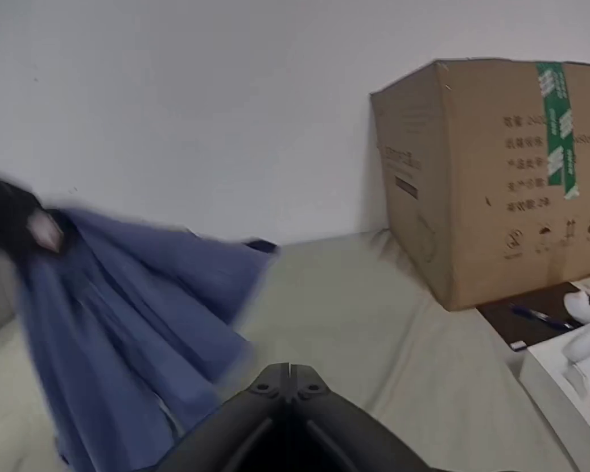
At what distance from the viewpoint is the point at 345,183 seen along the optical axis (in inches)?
45.11

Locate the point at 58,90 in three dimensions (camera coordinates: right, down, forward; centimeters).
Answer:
(-99.4, -61.5, 103.7)

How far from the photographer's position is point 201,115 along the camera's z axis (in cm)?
108.1

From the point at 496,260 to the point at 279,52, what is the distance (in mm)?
930

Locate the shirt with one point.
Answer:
(141, 310)

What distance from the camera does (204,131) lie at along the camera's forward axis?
1098 millimetres

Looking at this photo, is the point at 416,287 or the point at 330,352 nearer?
the point at 330,352

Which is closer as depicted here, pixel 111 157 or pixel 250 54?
pixel 250 54

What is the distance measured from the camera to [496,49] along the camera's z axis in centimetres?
95.4

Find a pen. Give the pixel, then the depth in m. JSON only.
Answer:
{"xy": [533, 314], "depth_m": 0.519}

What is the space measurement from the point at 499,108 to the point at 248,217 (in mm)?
910

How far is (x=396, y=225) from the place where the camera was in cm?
103.6

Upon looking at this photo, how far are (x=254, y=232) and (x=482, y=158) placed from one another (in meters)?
0.862

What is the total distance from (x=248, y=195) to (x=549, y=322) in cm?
100.1

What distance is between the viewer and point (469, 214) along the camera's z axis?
0.548 meters

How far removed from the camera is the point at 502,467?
0.896 ft

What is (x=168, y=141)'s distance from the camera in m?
1.111

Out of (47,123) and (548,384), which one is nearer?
(548,384)

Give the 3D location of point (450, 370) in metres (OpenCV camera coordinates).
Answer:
(0.253, 0.218, 0.459)
